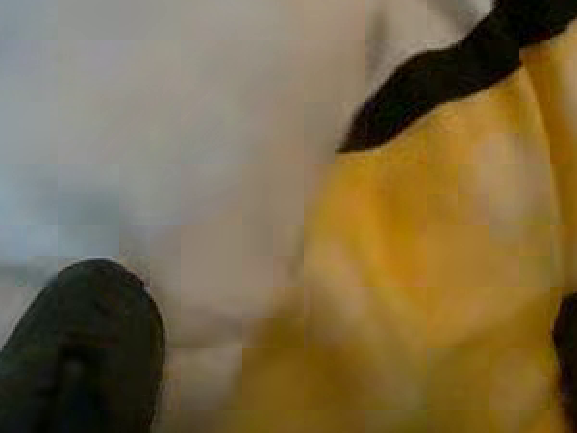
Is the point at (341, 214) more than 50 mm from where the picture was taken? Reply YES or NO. YES.
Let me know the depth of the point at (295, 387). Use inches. 3.8 in.
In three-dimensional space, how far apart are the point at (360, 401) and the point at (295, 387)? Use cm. 0.8 cm.
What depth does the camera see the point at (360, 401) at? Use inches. 3.7 in.
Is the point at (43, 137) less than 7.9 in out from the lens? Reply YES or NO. YES.
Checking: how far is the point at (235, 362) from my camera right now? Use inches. 3.9 in.
